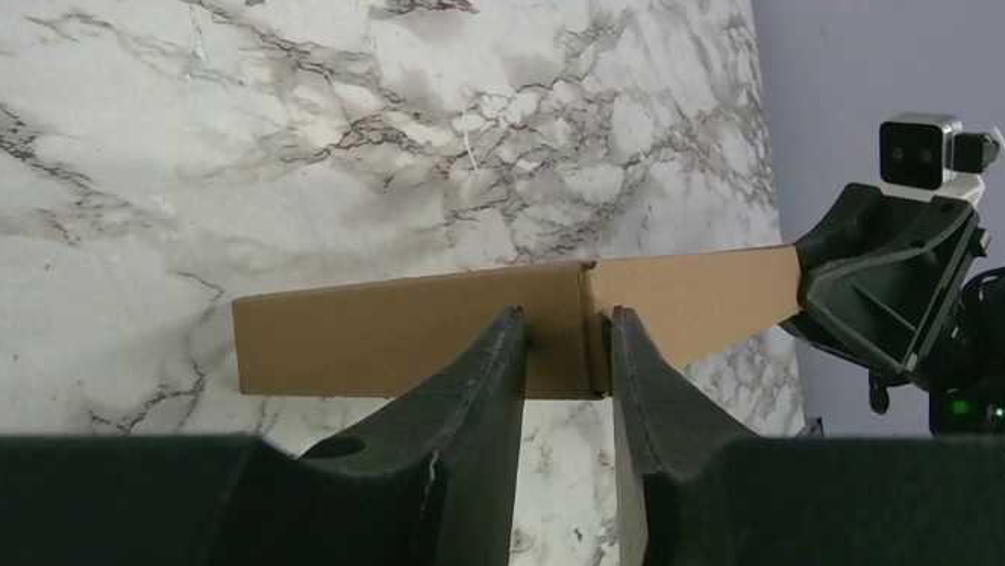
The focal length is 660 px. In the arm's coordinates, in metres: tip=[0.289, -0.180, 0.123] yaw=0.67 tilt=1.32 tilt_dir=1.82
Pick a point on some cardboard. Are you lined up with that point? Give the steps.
Cardboard: at (355, 340)
Going straight down, the gripper lands at: (563, 321)
Offset right in the image ≈ -0.007 m
Offset up in the image ≈ -0.002 m
Image right, in the arm's axes = (cos(yaw), sin(yaw)) = (cos(0.67), sin(0.67)) = (0.784, 0.621)
Image up, in the arm's axes = (-sin(yaw), cos(yaw)) = (-0.621, 0.784)
Move = offset right * image right + offset up * image up = -0.007 * (0.784, 0.621) + (-0.002) * (-0.621, 0.784) = (-0.004, -0.006) m
New position = tip + move = (0.289, -0.180) + (-0.004, -0.006) = (0.285, -0.186) m
Distance to move = sqrt((-0.004)^2 + (-0.006)^2) = 0.007 m
Lined up (within 0.02 m)? 0.007 < 0.02, so yes
